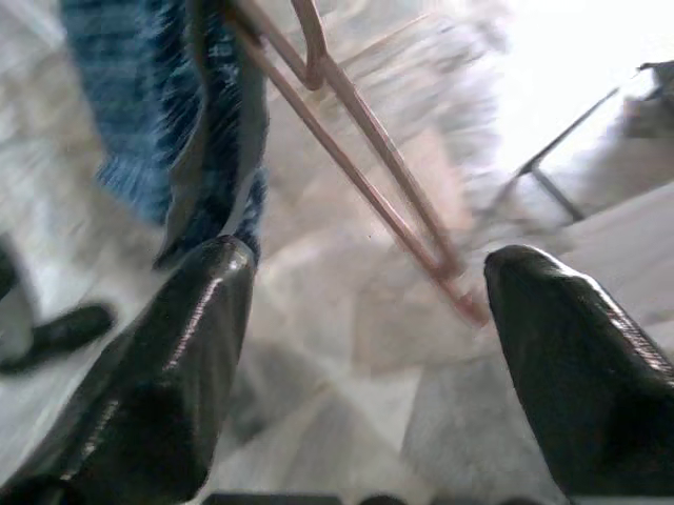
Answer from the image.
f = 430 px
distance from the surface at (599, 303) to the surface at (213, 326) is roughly 2.5 inches
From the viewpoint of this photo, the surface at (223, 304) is 3.0 inches away.
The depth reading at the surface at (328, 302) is 33.6 inches.
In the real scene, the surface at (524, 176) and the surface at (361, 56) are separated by 22.4 inches, point to point.
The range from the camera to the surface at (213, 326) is 2.8 inches.
